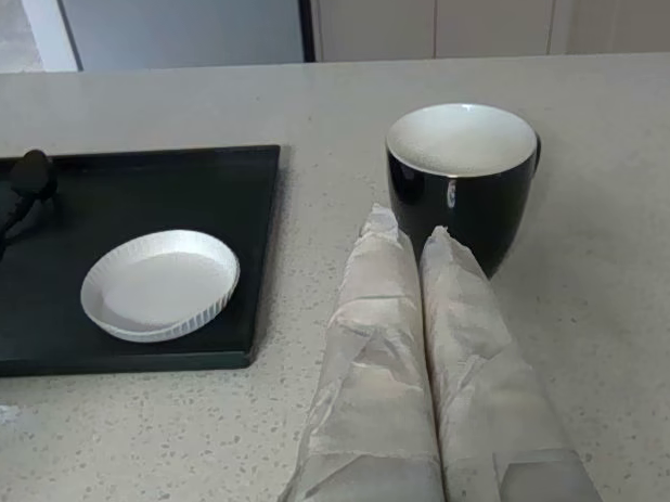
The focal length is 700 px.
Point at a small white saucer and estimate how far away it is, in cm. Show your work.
Pixel: (158, 284)
Edge pixels: (88, 315), (234, 257)
Apparent size = √((234 − 88)² + (315 − 257)²) = 157 px
True size ≈ 9.6 cm
Depth = focal length × true size ÷ apparent size = 700 × 9.6 ÷ 157 = 42.8 cm
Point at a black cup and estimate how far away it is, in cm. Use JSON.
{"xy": [462, 146], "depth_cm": 44.5}
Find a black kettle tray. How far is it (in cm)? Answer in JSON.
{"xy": [13, 327], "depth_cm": 42.5}
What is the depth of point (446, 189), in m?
0.394
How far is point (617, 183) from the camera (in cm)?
52.4
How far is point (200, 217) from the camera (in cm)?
50.3
